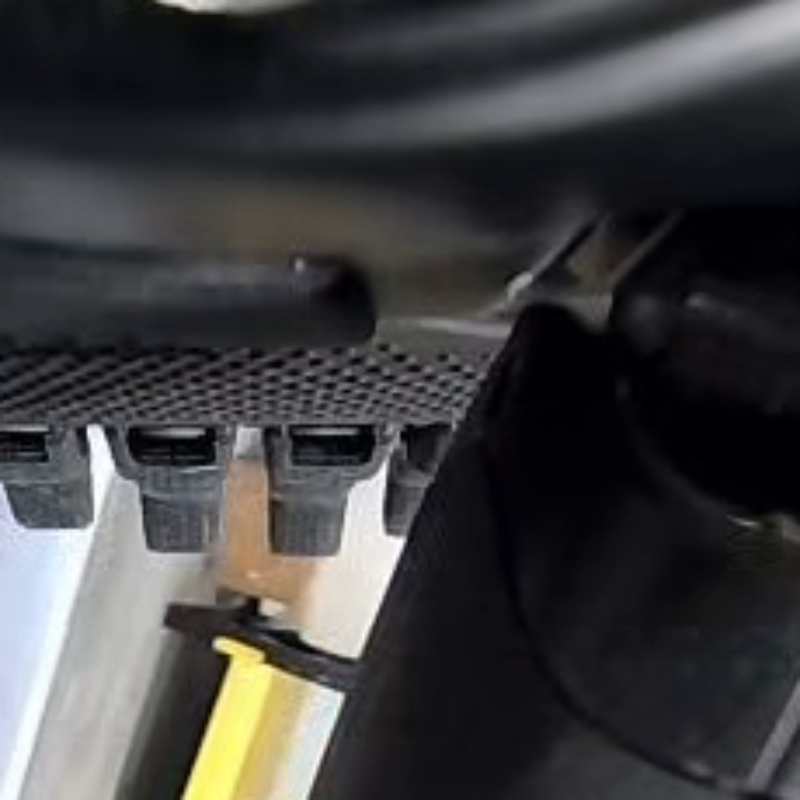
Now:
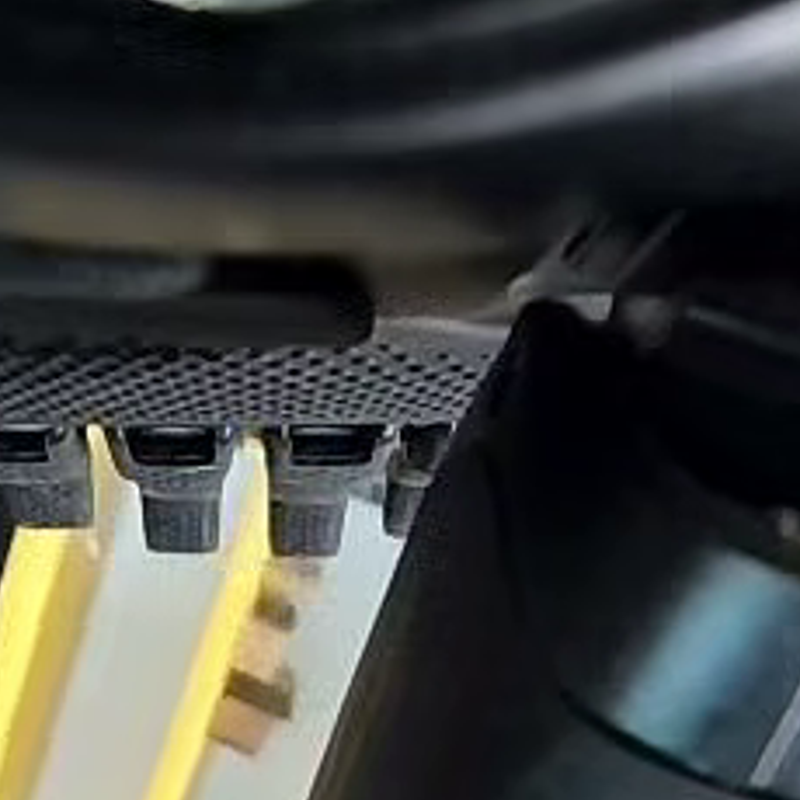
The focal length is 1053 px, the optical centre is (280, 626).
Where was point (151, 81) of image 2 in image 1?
on the gripper
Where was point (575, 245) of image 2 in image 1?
on the gripper
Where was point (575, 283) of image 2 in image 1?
on the gripper
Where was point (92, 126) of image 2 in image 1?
on the gripper
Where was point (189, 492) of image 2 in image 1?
on the gripper
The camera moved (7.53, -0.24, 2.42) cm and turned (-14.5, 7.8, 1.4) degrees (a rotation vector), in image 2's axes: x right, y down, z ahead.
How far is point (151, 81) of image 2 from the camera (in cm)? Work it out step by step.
In image 1: it moves with the camera, so can't triangulate
Depth ≈ 4.6 cm
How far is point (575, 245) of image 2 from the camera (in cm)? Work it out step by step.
In image 1: it moves with the camera, so can't triangulate
Depth ≈ 5.4 cm
